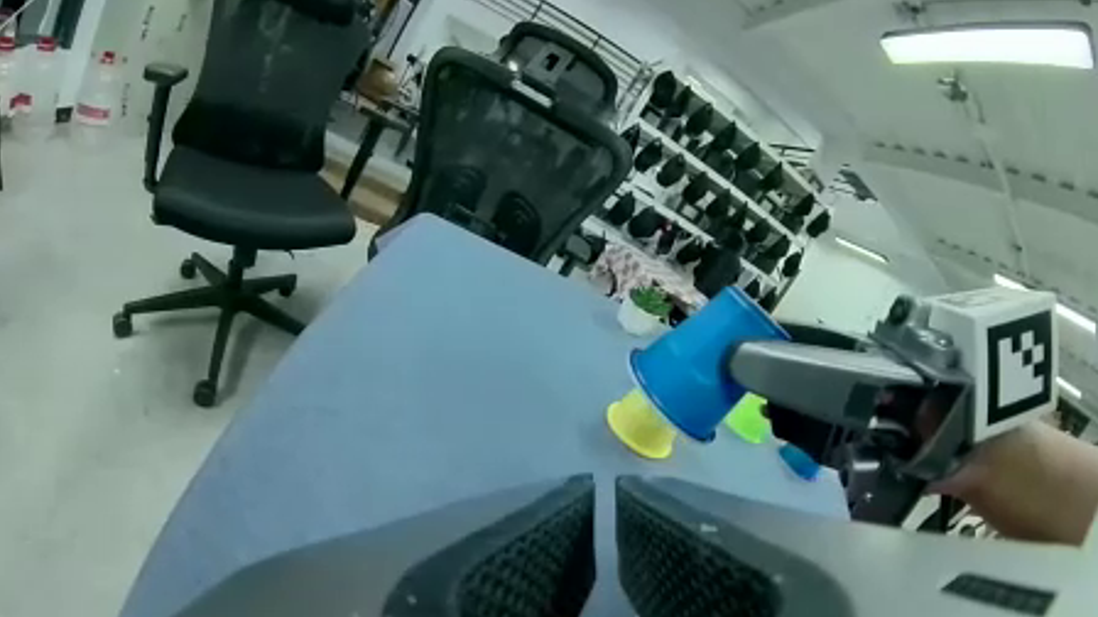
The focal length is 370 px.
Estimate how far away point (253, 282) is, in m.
0.95
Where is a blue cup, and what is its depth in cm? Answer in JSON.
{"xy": [682, 370], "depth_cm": 19.0}
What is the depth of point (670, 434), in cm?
33.8
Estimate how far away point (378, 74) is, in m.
4.48
